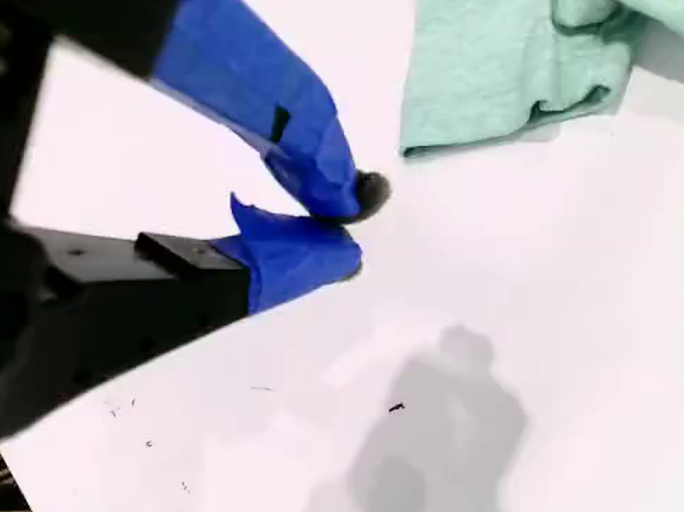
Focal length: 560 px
Comparing how far the spot at pixel x=410, y=119 and the spot at pixel x=408, y=504 are from the camera, the farther is the spot at pixel x=410, y=119.
Comparing how far the white table at pixel x=625, y=366 and the spot at pixel x=431, y=149 are from the camera, the farther is the spot at pixel x=431, y=149.
The vector from the spot at pixel x=638, y=25 to the white table at pixel x=625, y=366 has a length of 10 cm.
Along the camera's viewing axis, the spot at pixel x=530, y=303 is 16 cm out.
